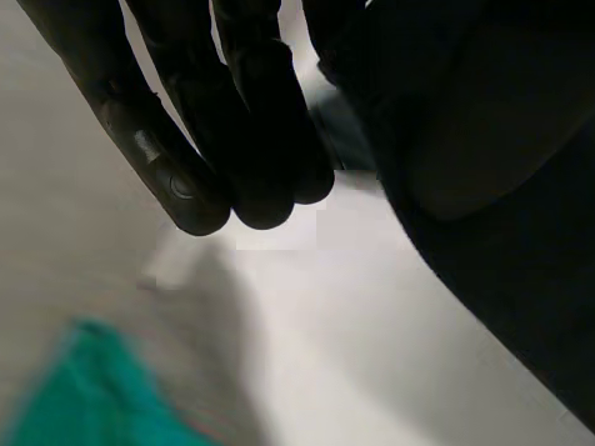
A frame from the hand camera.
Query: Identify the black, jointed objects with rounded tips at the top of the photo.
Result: They are the fingers of a robotic hand.
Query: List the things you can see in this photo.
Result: I can see black robotic fingers, a blurry teal-green item that looks like cloth, and a pale surface with shadows on it.
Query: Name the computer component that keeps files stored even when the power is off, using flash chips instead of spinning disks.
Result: A solid-state drive (SSD)
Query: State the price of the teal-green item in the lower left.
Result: Can't tell from the photo.
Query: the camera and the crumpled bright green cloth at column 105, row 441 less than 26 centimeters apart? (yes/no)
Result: No
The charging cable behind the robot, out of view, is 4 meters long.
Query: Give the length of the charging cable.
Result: 4 meters
